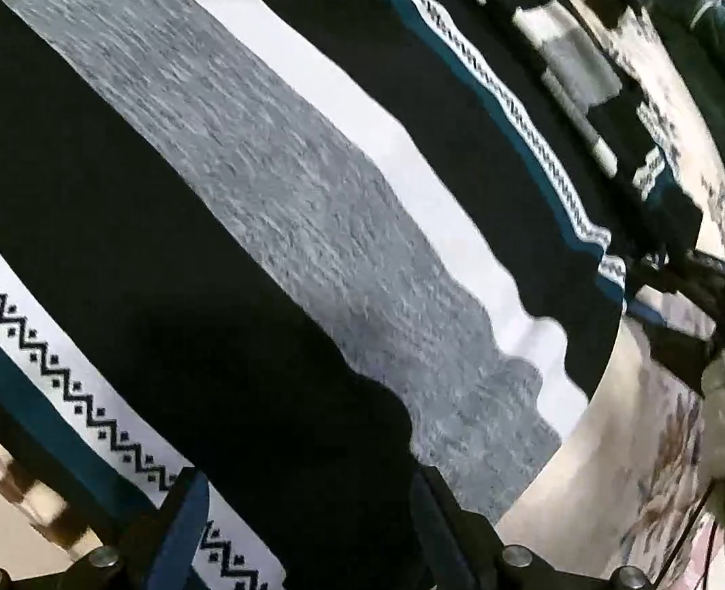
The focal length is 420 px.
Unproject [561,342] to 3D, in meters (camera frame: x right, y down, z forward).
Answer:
(0.114, 0.023, 0.215)

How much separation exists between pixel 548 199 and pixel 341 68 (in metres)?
0.141

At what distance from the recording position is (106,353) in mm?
123

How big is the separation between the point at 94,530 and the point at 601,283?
0.308 metres

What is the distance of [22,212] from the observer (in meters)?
0.116

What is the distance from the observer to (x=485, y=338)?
19.5cm

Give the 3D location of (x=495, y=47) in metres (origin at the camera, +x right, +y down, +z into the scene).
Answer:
(0.096, -0.175, 0.242)

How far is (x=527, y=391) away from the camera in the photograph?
0.658ft

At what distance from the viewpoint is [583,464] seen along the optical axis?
23.4cm

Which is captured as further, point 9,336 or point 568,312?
point 568,312

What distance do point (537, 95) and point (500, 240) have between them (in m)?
0.133

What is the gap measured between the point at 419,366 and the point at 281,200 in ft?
0.297

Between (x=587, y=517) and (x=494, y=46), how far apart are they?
33.2 cm

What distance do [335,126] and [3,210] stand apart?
5.68 inches

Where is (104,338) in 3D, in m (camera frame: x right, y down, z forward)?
(-0.090, 0.013, 0.124)

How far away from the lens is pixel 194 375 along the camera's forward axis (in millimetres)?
137

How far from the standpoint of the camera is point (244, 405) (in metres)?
0.143

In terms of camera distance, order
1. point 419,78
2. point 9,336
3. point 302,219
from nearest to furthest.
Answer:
point 9,336 < point 302,219 < point 419,78

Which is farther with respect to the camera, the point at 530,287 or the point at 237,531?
the point at 530,287

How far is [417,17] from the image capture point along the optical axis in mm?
216

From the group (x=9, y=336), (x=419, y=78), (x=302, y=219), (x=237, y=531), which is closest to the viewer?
(x=9, y=336)

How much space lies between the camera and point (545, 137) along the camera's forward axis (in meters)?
0.245
